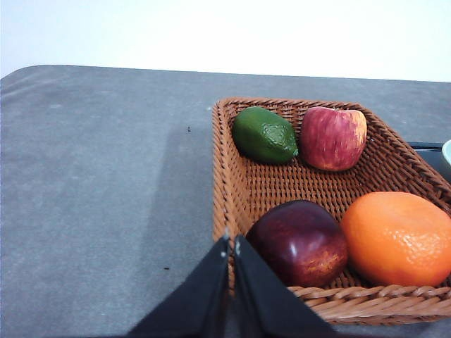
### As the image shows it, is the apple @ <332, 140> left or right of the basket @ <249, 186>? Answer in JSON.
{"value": "right"}

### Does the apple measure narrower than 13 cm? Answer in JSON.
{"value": true}

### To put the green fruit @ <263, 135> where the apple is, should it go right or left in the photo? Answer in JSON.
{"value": "right"}

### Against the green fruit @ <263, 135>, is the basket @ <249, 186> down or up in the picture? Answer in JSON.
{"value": "down"}

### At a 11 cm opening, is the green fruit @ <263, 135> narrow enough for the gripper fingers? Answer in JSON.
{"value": true}

